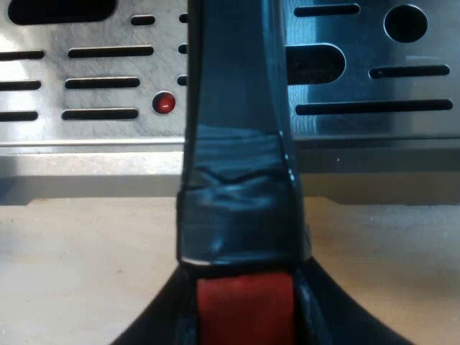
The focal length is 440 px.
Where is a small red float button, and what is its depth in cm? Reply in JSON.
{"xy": [164, 102], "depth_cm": 20.6}
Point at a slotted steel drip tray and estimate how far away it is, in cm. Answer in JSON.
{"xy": [374, 72], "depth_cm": 19.6}
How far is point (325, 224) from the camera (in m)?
0.242
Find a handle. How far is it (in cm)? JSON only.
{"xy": [237, 144], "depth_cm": 9.0}
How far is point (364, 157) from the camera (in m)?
0.191
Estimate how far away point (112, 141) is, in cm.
20.5
